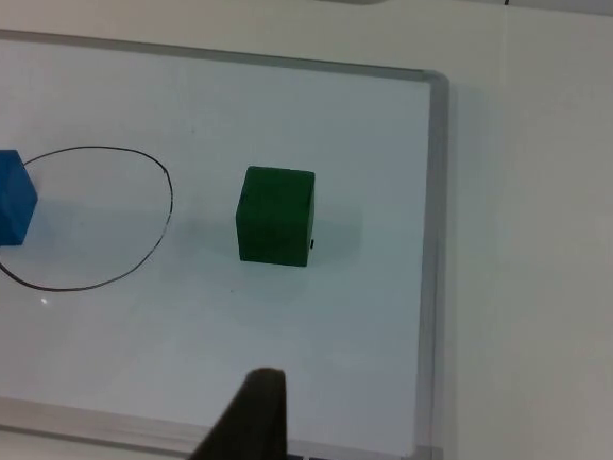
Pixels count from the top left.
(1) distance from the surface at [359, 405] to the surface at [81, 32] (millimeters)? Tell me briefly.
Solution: About 488 mm apart.
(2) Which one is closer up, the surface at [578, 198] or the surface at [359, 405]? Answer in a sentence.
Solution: It looks like the surface at [359, 405] is nearer.
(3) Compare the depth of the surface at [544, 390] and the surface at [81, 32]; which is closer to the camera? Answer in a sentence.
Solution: The surface at [544, 390] is nearer.
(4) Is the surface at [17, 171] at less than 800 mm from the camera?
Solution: Yes.
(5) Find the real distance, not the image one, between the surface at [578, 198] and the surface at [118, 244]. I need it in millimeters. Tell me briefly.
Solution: Somewhere around 359 mm.
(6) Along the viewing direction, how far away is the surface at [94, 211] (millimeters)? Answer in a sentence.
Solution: I'd say 502 mm.
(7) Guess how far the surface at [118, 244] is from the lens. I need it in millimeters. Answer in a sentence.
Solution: It's roughly 480 mm from the lens.
